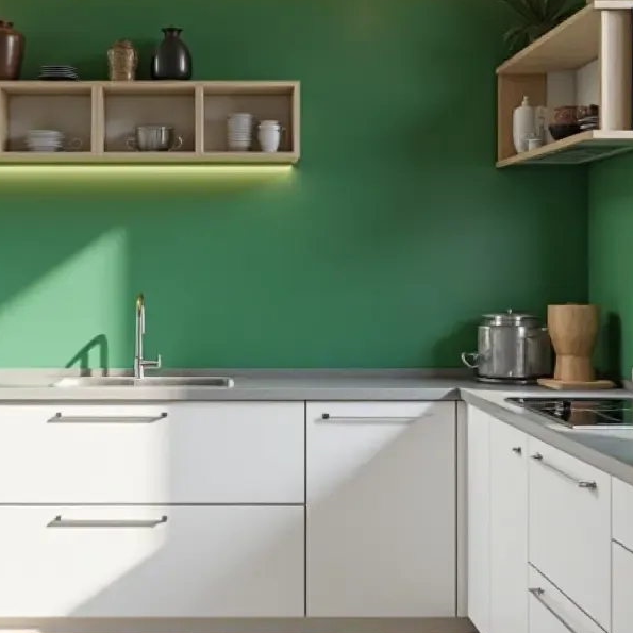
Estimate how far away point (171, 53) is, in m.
4.023
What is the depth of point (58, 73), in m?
4.023
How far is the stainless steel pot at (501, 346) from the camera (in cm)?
392.2
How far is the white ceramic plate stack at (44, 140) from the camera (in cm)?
403.1
